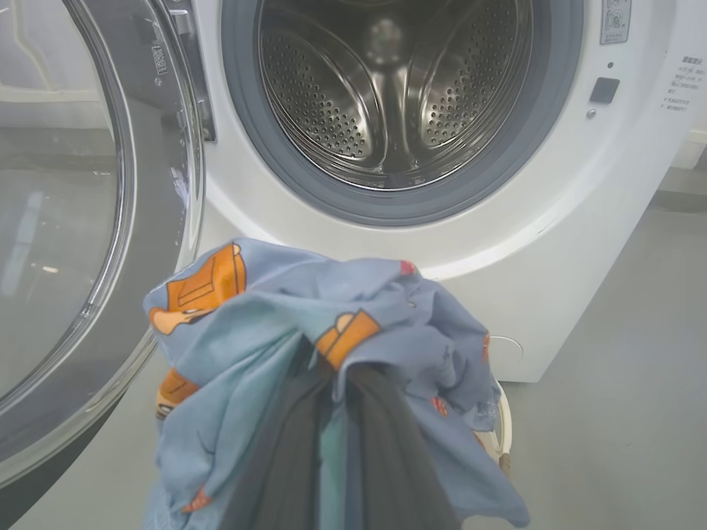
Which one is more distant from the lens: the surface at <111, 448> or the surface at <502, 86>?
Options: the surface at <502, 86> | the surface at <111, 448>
the surface at <111, 448>
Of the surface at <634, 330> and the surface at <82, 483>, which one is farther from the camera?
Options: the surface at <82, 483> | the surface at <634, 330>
the surface at <634, 330>
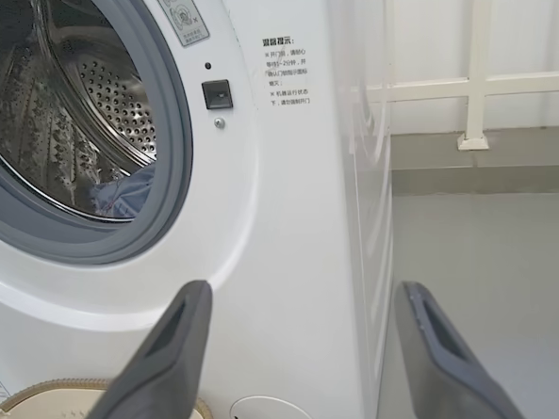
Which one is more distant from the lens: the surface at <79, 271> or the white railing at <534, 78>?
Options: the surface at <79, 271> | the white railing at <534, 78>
the white railing at <534, 78>
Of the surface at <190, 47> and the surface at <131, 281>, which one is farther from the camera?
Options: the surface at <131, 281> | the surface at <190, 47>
the surface at <131, 281>
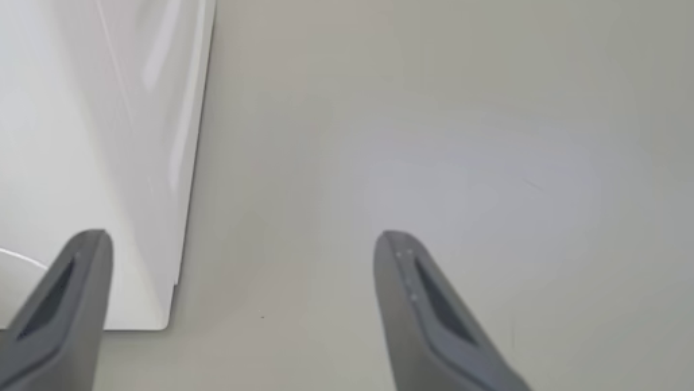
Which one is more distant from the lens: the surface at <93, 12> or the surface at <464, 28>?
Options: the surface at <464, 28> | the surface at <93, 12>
the surface at <464, 28>
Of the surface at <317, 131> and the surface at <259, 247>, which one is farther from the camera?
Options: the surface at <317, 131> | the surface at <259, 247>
the surface at <317, 131>
